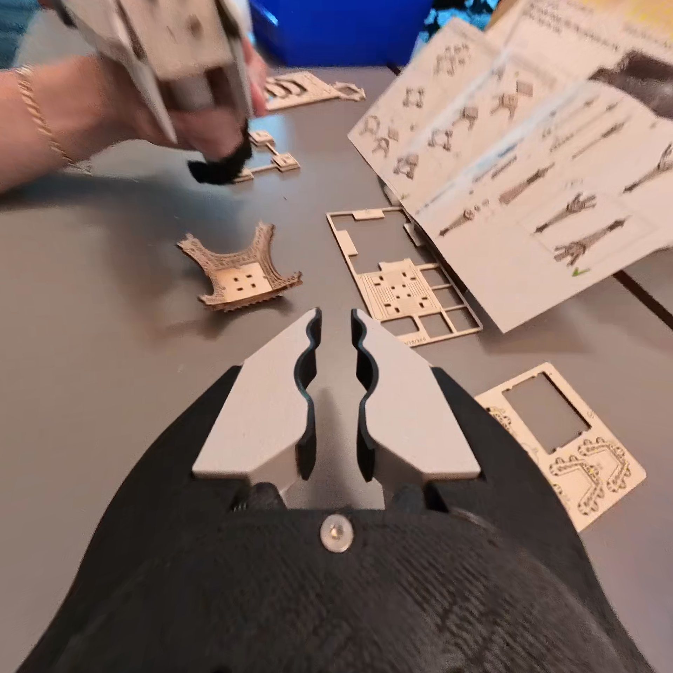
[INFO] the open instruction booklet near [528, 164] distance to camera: 24 centimetres
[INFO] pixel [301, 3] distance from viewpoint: 43 centimetres
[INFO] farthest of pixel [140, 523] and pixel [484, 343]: pixel [484, 343]
